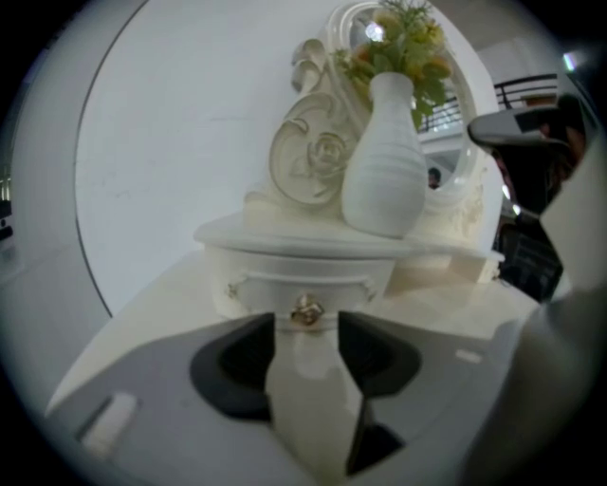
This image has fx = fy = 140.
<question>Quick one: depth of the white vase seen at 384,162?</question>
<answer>The white vase seen at 384,162 sits 11.2 cm from the camera.</answer>
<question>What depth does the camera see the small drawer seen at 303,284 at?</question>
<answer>In this image, the depth of the small drawer seen at 303,284 is roughly 11.1 cm.</answer>
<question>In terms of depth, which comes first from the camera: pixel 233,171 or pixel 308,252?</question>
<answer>Pixel 233,171 and pixel 308,252 differ in depth, and the closer of them is pixel 308,252.</answer>
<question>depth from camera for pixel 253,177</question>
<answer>The camera is separated from pixel 253,177 by 22.9 cm.</answer>
